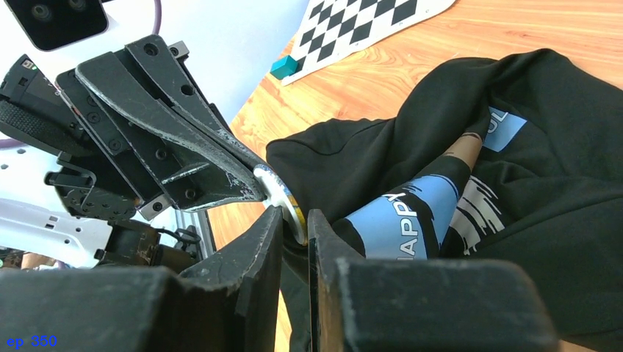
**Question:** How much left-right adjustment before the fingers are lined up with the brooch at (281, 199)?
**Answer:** 0.6 centimeters to the left, roughly.

